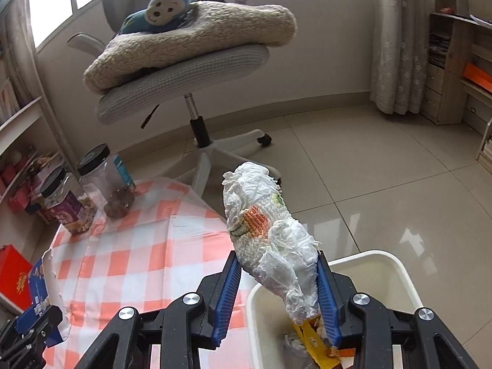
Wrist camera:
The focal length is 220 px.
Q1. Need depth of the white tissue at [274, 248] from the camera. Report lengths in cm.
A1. 10.3

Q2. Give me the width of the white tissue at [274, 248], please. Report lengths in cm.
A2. 3.7

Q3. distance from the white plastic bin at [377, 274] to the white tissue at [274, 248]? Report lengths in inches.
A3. 10.6

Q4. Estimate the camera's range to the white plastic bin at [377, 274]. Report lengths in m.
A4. 0.306

